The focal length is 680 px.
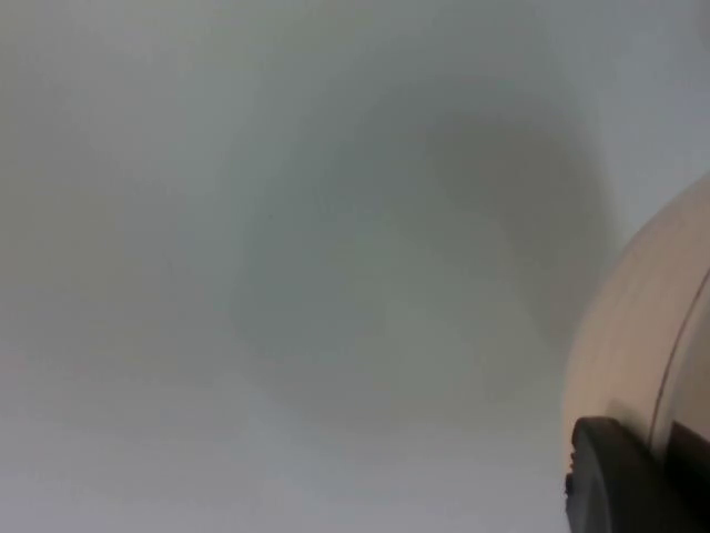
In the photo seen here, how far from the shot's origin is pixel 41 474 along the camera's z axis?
0.215 metres

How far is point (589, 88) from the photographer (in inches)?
10.26

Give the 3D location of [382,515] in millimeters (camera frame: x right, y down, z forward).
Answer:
(8, 84, 244)

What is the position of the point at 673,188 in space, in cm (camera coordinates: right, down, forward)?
(12.4, -3.6, 27.1)

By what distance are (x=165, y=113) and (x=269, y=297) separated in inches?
2.68

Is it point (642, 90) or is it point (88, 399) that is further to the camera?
point (642, 90)

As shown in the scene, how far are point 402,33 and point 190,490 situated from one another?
17.2cm

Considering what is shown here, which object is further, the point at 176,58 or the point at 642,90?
the point at 642,90

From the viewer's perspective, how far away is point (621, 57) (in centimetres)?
26.4

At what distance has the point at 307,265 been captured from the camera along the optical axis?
0.769 ft

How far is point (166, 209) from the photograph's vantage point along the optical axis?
0.222 metres

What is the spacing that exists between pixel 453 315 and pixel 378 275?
0.032 meters

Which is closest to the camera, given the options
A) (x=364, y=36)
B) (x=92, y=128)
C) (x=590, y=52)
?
(x=92, y=128)

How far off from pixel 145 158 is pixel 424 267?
0.331 ft

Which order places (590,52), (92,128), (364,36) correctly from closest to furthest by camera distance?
1. (92,128)
2. (364,36)
3. (590,52)

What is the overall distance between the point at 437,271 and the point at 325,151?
0.058m

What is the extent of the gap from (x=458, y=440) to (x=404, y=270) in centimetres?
6.6

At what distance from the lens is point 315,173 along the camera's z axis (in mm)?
234

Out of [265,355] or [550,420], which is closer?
[265,355]

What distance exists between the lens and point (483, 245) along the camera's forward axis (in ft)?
0.813

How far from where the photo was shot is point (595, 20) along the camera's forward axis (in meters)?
0.260

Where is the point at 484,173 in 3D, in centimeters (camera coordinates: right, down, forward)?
(4.6, -3.8, 24.8)

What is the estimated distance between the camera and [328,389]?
238 mm
